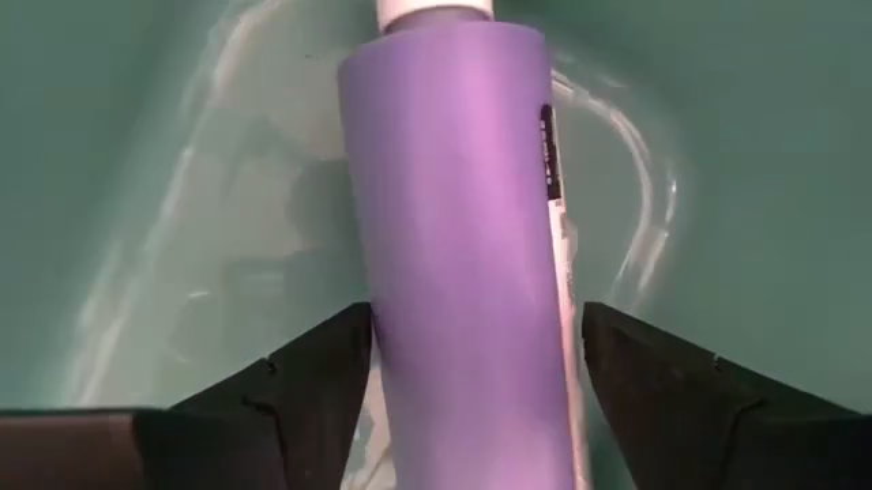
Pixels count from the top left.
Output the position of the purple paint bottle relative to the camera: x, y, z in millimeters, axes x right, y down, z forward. (1, -30, 81)
